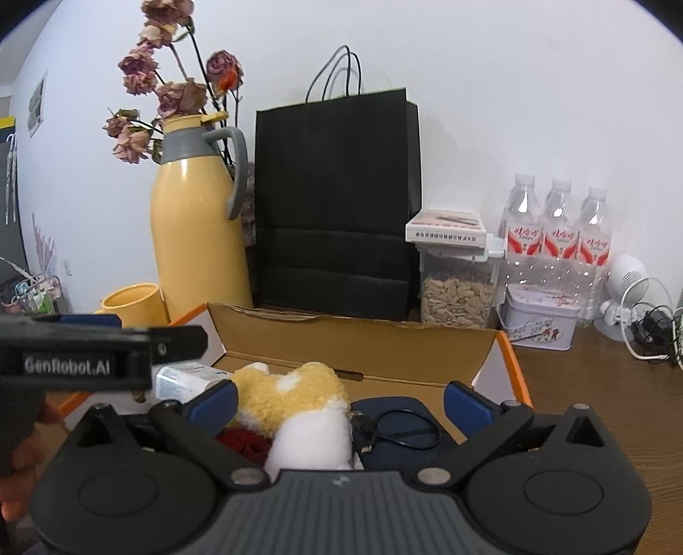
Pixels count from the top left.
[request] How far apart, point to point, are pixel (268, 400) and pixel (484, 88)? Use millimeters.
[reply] Roughly 516 millimeters
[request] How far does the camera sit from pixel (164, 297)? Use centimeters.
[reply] Roughly 41.4 centimeters
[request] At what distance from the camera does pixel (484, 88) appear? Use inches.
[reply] Roughly 14.6 inches
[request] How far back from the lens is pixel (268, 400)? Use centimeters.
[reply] Roughly 21.6 centimeters
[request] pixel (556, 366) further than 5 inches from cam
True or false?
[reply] True
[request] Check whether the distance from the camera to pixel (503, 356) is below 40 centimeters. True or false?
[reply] True
